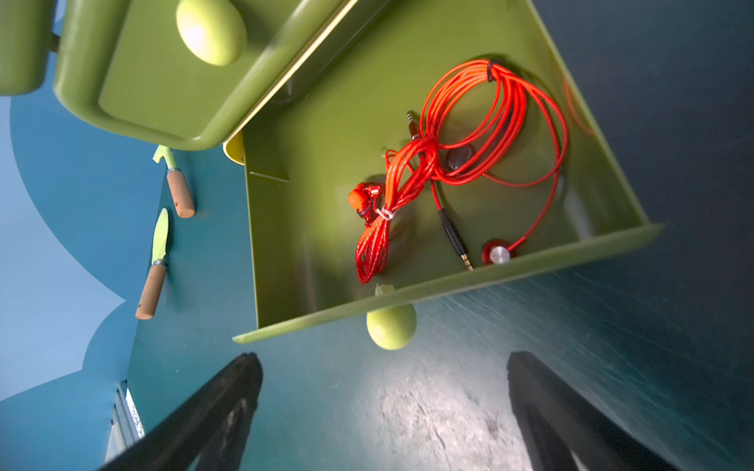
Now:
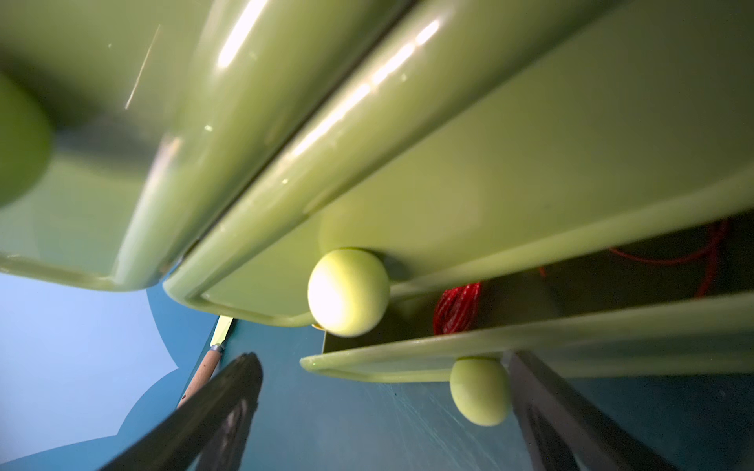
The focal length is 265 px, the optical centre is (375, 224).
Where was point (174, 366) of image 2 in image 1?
[121, 299]
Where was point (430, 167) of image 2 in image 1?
out of view
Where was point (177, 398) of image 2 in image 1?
[134, 328]
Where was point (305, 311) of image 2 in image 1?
[207, 121]
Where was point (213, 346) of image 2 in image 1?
[156, 261]
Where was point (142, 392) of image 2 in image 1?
[92, 330]
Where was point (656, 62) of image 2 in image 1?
out of view
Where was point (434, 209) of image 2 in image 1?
out of view
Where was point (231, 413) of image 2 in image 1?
on the gripper
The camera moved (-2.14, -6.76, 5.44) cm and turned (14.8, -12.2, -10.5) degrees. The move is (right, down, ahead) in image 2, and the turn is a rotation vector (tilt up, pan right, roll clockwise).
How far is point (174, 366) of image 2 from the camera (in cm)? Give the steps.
Same point in image 1: (121, 299)
Lens distortion: small, but non-square pixels can throw off triangulation
Depth ~ 54.8 cm
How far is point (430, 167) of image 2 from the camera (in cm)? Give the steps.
Same point in image 1: out of view, so can't triangulate
Depth ~ 5.1 cm
